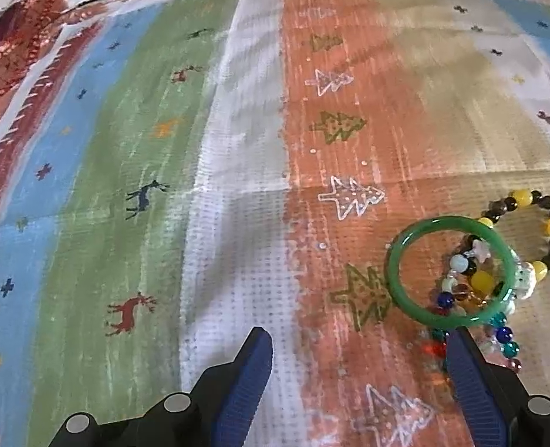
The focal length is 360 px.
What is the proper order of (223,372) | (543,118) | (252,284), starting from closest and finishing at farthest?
(223,372), (252,284), (543,118)

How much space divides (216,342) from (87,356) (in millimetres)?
86

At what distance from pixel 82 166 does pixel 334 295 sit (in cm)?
23.8

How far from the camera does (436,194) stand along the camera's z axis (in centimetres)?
21.8

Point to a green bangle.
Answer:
(392, 270)

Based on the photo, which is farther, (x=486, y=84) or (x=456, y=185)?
(x=486, y=84)

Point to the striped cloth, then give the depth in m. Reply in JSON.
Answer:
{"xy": [246, 153], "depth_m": 0.260}

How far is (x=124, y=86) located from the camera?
0.34 meters

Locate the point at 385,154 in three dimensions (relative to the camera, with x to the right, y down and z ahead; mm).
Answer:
(77, -50, 243)

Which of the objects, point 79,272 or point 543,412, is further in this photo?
point 79,272

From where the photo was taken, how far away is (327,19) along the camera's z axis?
0.37m

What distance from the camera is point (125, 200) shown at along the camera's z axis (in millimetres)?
249

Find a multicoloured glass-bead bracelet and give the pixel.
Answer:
(499,330)

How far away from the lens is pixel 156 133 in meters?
0.29

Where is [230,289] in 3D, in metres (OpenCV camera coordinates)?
(-0.025, 0.036, 0.199)

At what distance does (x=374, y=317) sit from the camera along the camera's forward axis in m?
0.18

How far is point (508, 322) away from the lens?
16.5 centimetres

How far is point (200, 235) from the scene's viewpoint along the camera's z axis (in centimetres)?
22.2

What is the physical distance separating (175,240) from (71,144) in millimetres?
180

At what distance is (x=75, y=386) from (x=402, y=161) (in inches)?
10.23
